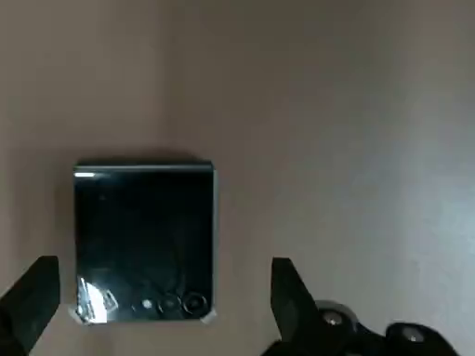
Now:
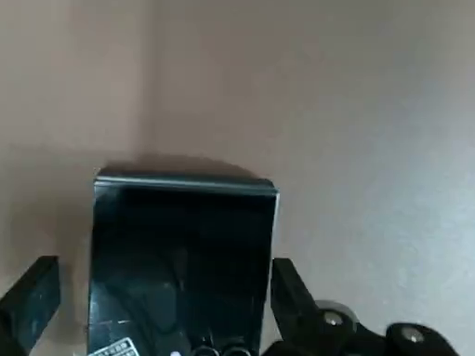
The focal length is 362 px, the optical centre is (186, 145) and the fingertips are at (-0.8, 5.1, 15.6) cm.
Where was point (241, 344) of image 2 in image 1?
[197, 290]
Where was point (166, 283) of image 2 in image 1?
[136, 247]
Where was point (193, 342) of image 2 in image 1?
[160, 291]
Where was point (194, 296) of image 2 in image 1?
[158, 255]
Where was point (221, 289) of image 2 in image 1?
[178, 249]
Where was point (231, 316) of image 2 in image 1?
[188, 270]
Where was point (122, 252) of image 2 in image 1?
[99, 224]
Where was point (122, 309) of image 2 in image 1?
[103, 270]
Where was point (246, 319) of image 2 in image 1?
[200, 272]
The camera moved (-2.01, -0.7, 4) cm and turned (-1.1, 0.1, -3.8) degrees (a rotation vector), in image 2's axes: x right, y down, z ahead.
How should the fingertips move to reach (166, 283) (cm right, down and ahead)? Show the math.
Match in image 1: (136, 247)
Lens distortion: small
With the camera's turn undone = (136, 247) rotated by (1.1, -0.1, 3.8) degrees = (129, 236)
Shift in y = 236 − 283 = -47 px
Pixels from centre = 236 − 145 = 91 px
Depth = (focal length × move down − pixels from centre × move ahead) ÷ shift = (362 × (-0.7) − 91 × 4) ÷ (-47) = (-253.4 − 364) ÷ (-47) = -617.4 ÷ (-47) = 13.1 cm
Right of the camera = (x − centre x) × depth ÷ focal length = (166 − 186) × 13.1 ÷ 362 = -0.7 cm
Down from the camera = (y − centre y) × depth ÷ focal length = (283 − 145) × 13.1 ÷ 362 = 5.0 cm
Offset = (right, down, depth) − fingertips = (-0.7, 5.0, 13.1) − (-0.8, 5.1, 15.6) = (0.1, -0.1, -2.5) cm
Between the fingers? yes
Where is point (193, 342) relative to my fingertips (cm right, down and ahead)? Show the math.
Match in image 1: (160, 291)
Lens distortion: small
With the camera's turn undone = (160, 291) rotated by (1.1, -0.1, 3.8) degrees = (150, 281)
Shift in y = 281 − 342 = -61 px
Pixels from centre = 281 − 145 = 136 px
Depth = (focal length × move down − pixels from centre × move ahead) ÷ shift = (362 × (-0.7) − 136 × 4) ÷ (-61) = (-253.4 − 544) ÷ (-61) = -797.4 ÷ (-61) = 13.1 cm
Right of the camera = (x − centre x) × depth ÷ focal length = (193 − 186) × 13.1 ÷ 362 = 0.3 cm
Down from the camera = (y − centre y) × depth ÷ focal length = (342 − 145) × 13.1 ÷ 362 = 7.1 cm
Offset = (right, down, depth) − fingertips = (0.3, 7.1, 13.1) − (-0.8, 5.1, 15.6) = (1.1, 2.0, -2.5) cm
Between the fingers? no
